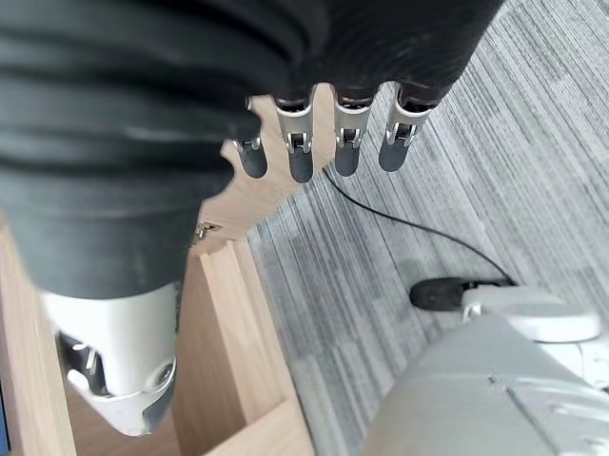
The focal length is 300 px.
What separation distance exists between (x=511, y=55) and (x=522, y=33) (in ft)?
0.144

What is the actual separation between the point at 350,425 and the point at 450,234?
0.452 m

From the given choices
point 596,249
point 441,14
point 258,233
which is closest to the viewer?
point 441,14

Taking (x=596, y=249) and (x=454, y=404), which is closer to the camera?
(x=454, y=404)

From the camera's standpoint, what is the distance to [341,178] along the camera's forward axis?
0.693 m

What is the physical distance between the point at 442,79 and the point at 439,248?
575 millimetres

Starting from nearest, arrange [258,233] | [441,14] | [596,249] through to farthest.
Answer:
[441,14]
[596,249]
[258,233]

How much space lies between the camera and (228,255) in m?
0.750

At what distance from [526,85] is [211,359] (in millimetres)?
870

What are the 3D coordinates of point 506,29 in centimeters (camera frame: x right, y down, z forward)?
(41.3, -40.1, 56.2)

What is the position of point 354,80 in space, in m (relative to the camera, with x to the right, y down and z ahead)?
(0.015, -0.036, 0.067)

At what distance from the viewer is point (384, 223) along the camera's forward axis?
0.640 metres

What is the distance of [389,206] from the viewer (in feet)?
2.090

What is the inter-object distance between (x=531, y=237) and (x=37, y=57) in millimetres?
665

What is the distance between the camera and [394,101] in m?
0.131

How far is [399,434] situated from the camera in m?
0.169

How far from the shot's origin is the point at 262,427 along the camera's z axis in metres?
0.628

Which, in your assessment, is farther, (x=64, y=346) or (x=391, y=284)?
(x=391, y=284)

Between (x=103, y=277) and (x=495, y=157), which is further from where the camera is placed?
(x=495, y=157)

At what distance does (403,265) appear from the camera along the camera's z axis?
0.617 m

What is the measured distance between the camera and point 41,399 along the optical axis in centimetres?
37.6

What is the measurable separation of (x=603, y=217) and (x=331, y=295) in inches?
19.31

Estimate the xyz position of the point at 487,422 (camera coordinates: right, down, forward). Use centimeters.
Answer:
(10.4, 9.4, 15.6)
